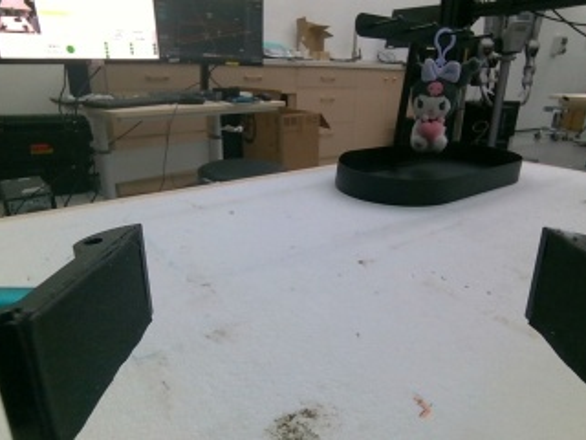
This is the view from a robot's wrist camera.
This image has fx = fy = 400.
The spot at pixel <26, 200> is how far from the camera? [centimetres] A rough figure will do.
147
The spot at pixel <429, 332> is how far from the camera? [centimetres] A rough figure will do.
22
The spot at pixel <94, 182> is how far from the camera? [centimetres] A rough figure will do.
204
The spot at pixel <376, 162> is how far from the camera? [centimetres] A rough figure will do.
57
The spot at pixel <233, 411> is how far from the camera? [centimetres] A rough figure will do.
17
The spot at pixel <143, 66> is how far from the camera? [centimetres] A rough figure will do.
227
